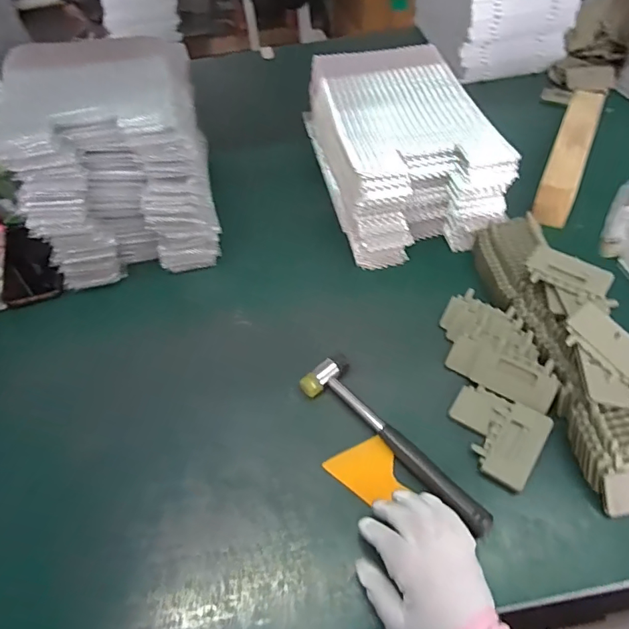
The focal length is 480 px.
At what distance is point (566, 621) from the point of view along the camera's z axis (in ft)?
1.701

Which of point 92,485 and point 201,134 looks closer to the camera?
point 92,485

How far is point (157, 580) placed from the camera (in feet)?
1.463

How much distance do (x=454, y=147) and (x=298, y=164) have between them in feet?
1.196

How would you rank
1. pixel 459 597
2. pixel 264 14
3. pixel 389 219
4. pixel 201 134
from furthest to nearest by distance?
pixel 264 14 → pixel 201 134 → pixel 389 219 → pixel 459 597

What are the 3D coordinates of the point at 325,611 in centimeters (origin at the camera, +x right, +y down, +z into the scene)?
(1.0, 26.1, 42.1)

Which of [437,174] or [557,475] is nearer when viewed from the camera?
[557,475]

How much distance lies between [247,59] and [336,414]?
3.082ft

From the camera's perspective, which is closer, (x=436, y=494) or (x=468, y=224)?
(x=436, y=494)

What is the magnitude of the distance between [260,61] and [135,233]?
690 mm

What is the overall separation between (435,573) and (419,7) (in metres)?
1.216

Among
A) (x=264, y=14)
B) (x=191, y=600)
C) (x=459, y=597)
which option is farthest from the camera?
(x=264, y=14)

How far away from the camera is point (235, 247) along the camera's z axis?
28.43 inches

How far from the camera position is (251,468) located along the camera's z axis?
0.512 meters

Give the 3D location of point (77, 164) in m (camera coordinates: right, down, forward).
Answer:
(-0.283, -0.179, 0.574)

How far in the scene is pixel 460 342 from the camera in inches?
21.92

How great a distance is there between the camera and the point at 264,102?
1.031 meters

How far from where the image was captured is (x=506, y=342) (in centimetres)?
53.4

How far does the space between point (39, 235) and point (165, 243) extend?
0.505 feet

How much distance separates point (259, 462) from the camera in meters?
0.516

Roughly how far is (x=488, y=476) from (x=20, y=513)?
47.8cm

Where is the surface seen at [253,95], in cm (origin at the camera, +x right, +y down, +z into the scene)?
(-13.0, -47.2, 103.4)

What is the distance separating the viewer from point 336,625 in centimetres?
41.3
